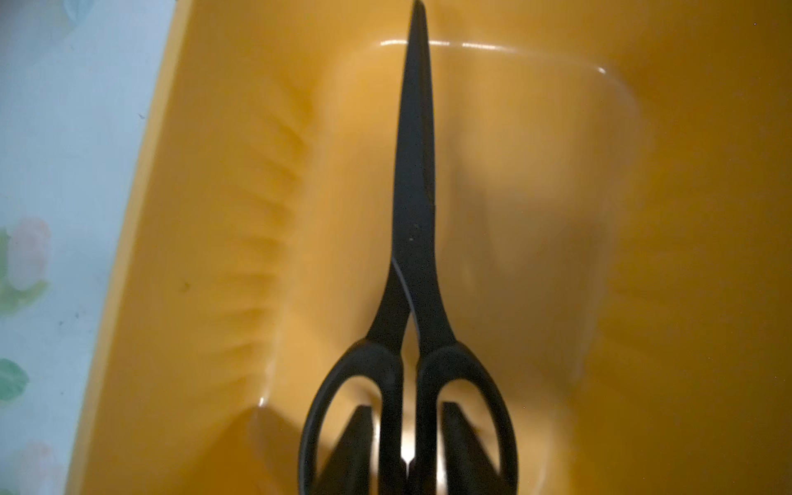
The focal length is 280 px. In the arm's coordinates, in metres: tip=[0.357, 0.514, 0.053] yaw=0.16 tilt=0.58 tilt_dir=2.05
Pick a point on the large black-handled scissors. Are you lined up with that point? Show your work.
Large black-handled scissors: pixel (372, 358)
Going straight down, the gripper lands at: (399, 411)
Gap right in the image ~ -0.007 m
Gap up in the image ~ 0.019 m
Image right, in the arm's axes = (cos(yaw), sin(yaw)) = (cos(0.16), sin(0.16)) = (0.987, 0.159)
Image up, in the arm's axes = (-sin(yaw), cos(yaw)) = (-0.159, 0.987)
Move = gap right * image right + gap up * image up = -0.007 * (0.987, 0.159) + 0.019 * (-0.159, 0.987) = (-0.010, 0.018) m
Goal = tip + move = (0.357, 0.514) + (-0.010, 0.018) = (0.347, 0.532) m
Distance to move = sqrt((-0.010)**2 + 0.018**2) = 0.021 m
Lined up (within 0.02 m)? 0.021 >= 0.02, so no
